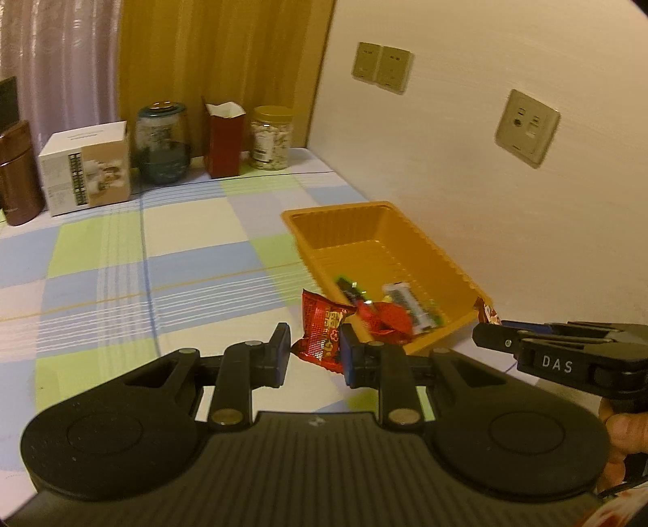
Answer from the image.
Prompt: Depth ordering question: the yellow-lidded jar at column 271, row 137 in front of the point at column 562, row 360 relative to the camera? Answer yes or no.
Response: no

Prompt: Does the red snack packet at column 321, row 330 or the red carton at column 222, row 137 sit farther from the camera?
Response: the red carton

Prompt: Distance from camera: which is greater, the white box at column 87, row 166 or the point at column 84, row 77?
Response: the point at column 84, row 77

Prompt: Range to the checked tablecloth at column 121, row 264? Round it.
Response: 16 inches

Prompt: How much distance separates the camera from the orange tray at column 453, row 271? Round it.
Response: 17 inches

